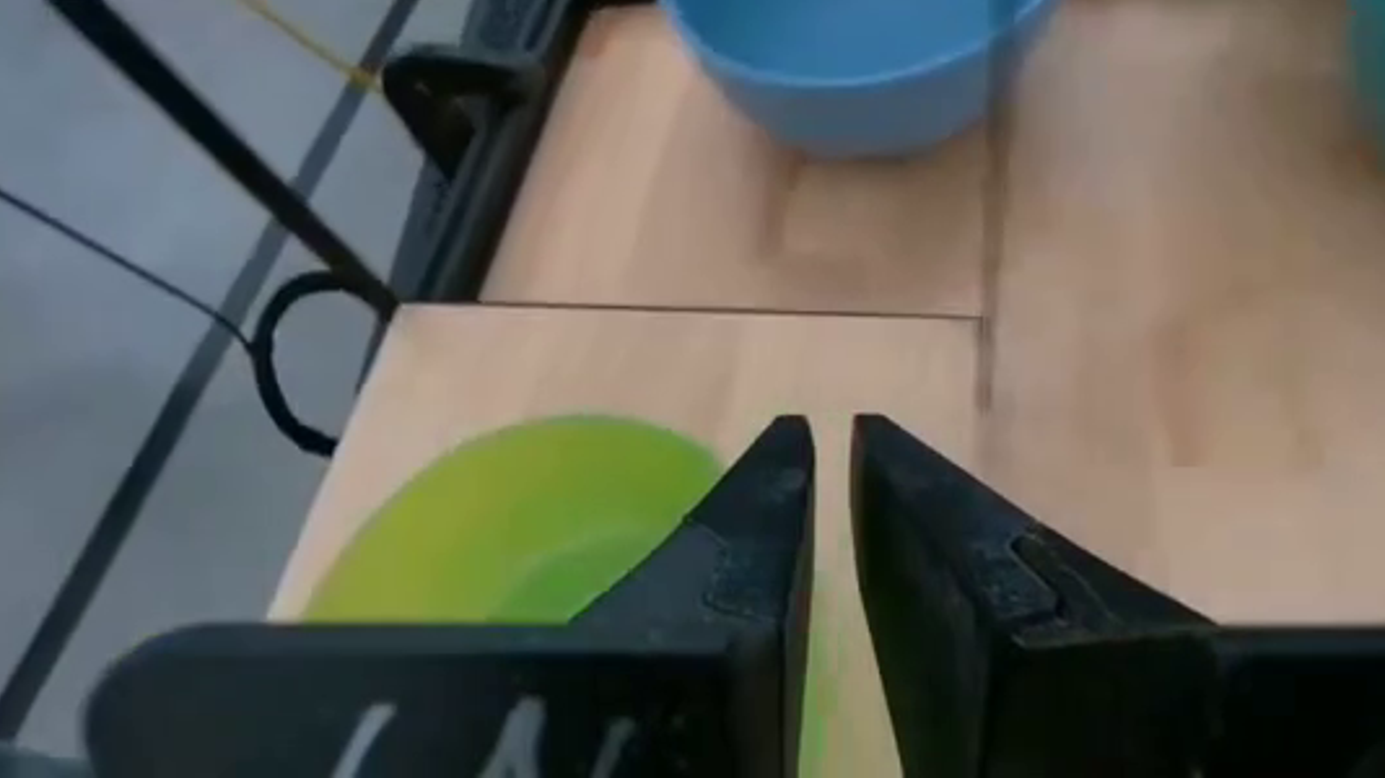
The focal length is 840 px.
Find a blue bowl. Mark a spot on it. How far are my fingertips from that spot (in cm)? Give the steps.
Where the fingertips would meet: pixel (839, 466), depth ≈ 11.0 cm
Blue bowl: pixel (849, 22), depth ≈ 36.7 cm
Forward = object depth − fingertip depth = 36.7 − 11.0 = 25.7 cm
Right of the fingertips ≈ 2.9 cm
Down from the fingertips ≈ -15.0 cm
Total distance = √(forward² + right² + down²) = √(25.7² + 2.9² + (-15.0)²) = 29.9 cm
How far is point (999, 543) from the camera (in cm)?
6.9
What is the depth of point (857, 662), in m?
0.20
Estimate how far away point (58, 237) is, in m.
1.79
